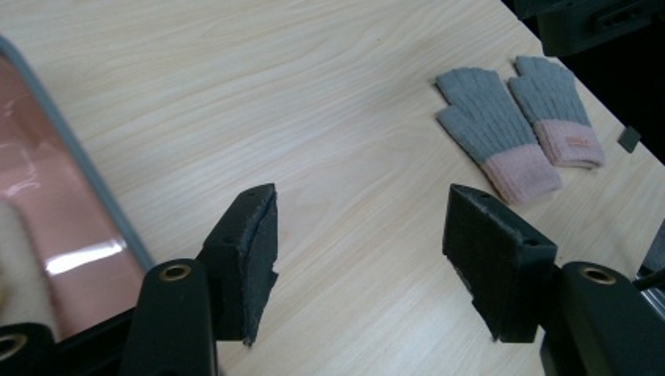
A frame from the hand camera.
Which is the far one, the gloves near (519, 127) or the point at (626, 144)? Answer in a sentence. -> Depth comparison of the gloves near (519, 127) and the point at (626, 144): the farther is the point at (626, 144).
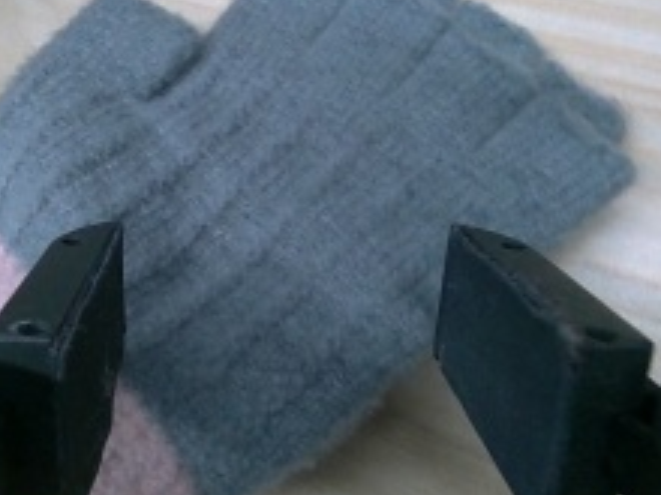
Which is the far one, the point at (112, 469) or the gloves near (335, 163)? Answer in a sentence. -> Depth comparison of the point at (112, 469) and the gloves near (335, 163): the farther is the gloves near (335, 163).
